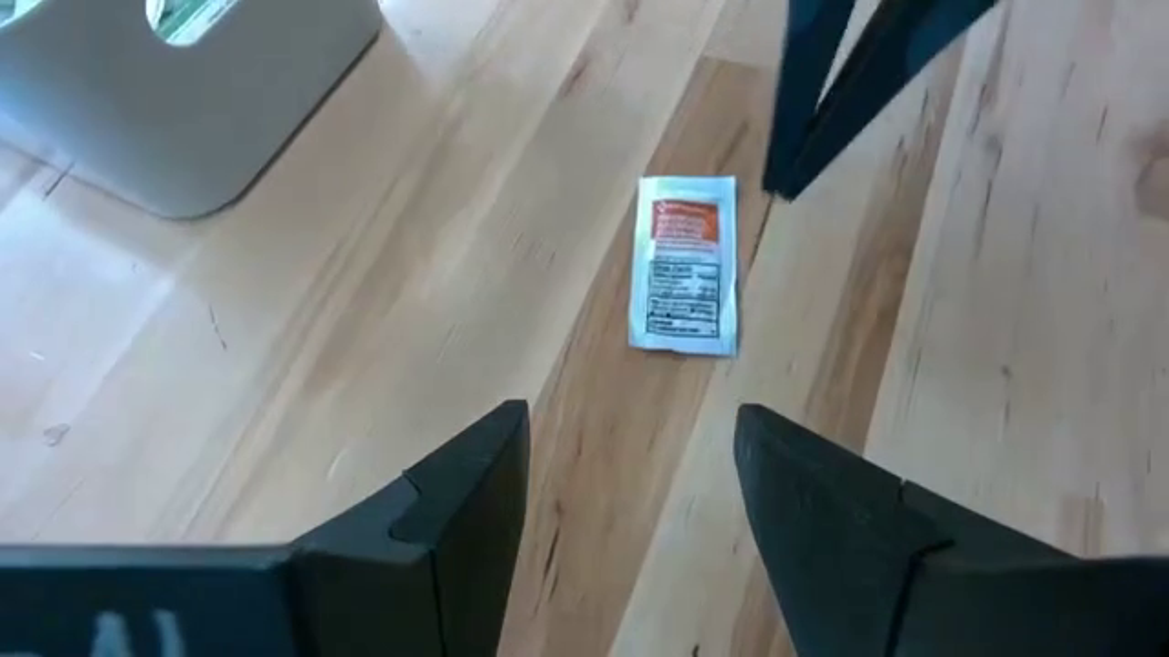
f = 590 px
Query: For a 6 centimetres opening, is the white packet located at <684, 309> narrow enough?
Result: yes
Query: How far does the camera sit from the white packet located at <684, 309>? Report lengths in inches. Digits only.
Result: 7.1
